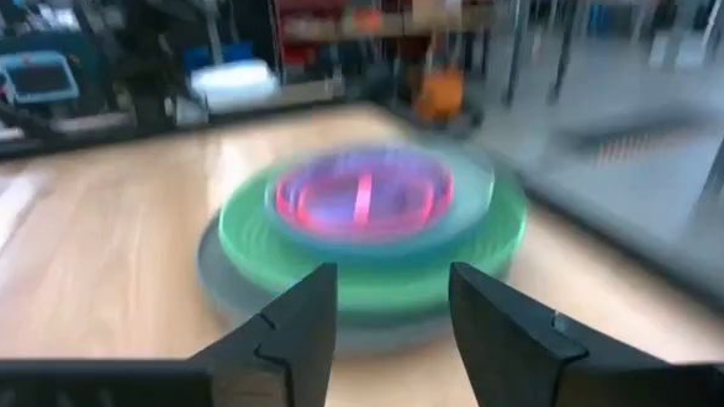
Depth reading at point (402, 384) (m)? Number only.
0.23

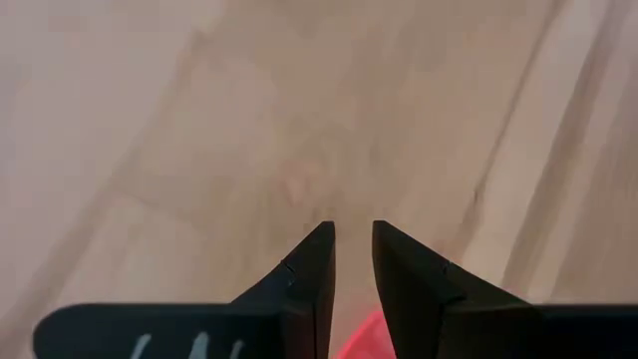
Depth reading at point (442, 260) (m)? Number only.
0.07

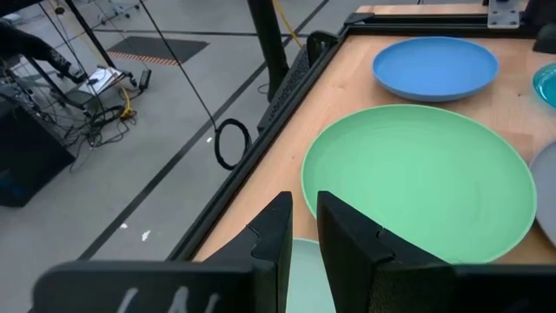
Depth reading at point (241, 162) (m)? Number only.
0.43

